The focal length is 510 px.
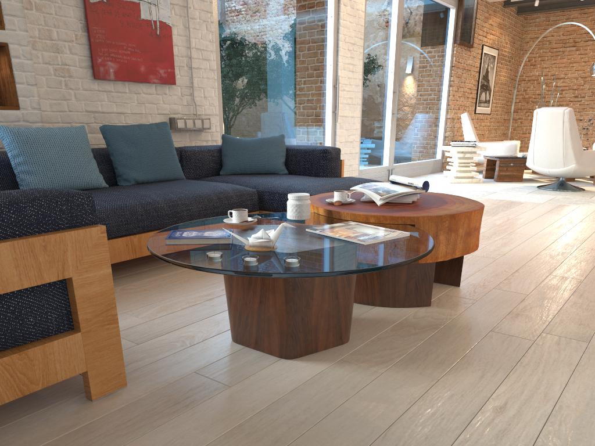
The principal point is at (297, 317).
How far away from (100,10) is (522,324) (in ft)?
11.5

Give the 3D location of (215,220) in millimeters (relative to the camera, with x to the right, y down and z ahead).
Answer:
(-363, -426, 2236)

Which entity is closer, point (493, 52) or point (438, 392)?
point (438, 392)

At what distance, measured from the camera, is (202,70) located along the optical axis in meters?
4.42

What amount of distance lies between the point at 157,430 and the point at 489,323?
1.49m

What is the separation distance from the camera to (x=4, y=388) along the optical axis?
1351 millimetres

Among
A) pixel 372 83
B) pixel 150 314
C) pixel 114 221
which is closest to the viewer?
pixel 150 314

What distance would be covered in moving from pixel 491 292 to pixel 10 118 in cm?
303

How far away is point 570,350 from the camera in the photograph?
1.94 m

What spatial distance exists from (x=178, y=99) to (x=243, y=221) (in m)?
2.73

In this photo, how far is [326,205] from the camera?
95.3 inches

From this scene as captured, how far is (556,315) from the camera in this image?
7.53 feet

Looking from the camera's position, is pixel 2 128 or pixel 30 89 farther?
pixel 30 89

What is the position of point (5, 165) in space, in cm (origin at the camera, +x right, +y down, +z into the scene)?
(-168, -87, 291)

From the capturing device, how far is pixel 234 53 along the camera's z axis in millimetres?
4792

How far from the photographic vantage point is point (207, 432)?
1.43 metres

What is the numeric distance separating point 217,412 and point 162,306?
40.2 inches

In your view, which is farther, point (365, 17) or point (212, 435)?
point (365, 17)

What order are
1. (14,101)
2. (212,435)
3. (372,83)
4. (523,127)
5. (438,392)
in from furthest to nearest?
(523,127) → (372,83) → (14,101) → (438,392) → (212,435)

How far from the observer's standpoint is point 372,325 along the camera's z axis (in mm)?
2185

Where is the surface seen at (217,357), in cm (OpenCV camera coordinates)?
(-30, 15, 189)

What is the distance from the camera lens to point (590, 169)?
6.21 meters

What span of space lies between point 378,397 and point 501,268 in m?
1.83
